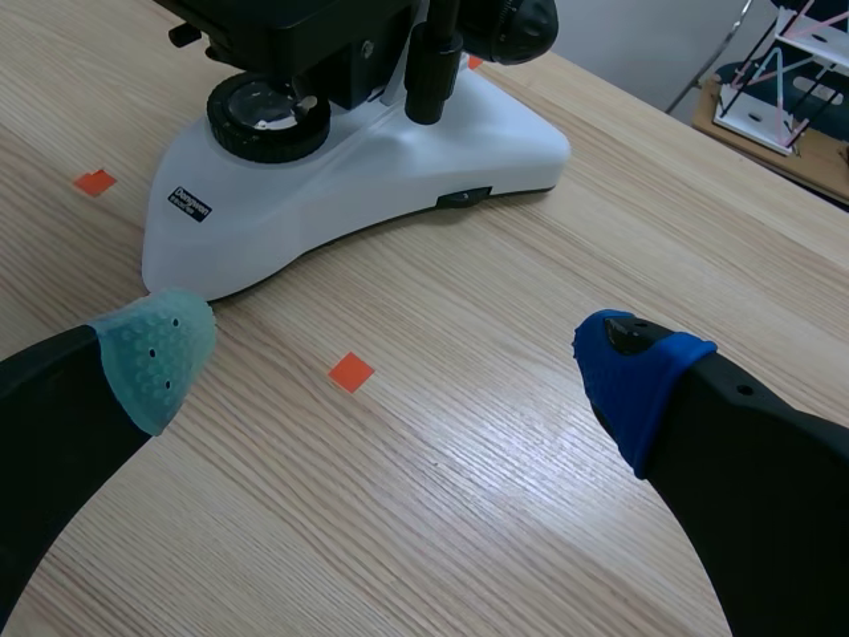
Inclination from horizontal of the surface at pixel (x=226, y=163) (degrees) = 25
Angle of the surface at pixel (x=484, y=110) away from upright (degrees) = 76
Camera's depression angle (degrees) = 59
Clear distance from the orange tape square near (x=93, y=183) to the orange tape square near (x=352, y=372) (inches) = 7.7
